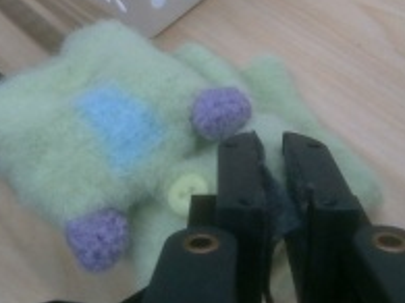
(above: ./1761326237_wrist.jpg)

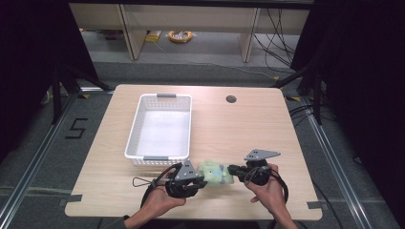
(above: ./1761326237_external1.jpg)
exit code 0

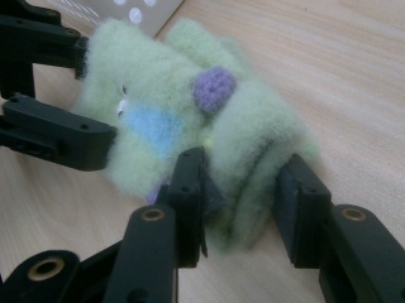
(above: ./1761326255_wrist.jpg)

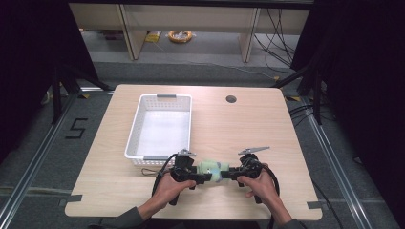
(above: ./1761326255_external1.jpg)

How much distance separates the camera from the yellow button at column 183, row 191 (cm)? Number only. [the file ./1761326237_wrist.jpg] 9.4
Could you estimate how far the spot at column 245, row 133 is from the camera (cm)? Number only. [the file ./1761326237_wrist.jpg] 9.7
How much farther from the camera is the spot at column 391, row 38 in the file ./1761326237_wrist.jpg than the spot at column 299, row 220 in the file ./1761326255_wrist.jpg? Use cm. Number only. 14.3
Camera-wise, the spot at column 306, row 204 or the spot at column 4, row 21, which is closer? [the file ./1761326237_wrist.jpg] spot at column 306, row 204
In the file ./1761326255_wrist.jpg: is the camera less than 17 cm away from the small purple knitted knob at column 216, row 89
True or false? True.
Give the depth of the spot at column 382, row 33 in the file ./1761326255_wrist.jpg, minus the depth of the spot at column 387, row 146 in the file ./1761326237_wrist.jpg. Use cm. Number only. -6.5
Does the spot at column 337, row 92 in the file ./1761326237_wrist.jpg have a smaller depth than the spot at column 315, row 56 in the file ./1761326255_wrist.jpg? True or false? False.
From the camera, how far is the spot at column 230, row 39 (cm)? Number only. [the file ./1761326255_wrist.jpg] 15.5
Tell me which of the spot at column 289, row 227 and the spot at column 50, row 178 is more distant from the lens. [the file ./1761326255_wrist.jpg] spot at column 50, row 178
